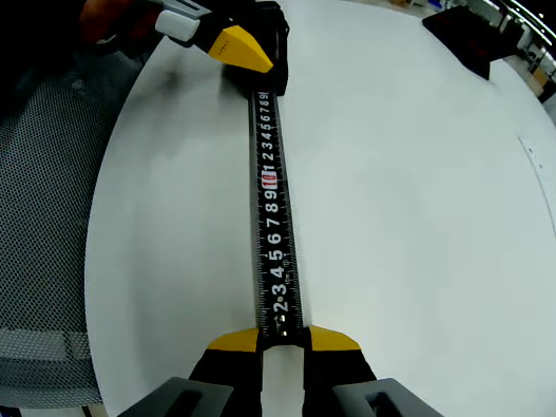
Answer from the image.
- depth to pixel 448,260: 12 centimeters
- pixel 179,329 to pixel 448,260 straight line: 19 centimeters
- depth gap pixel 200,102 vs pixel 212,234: 4 centimeters
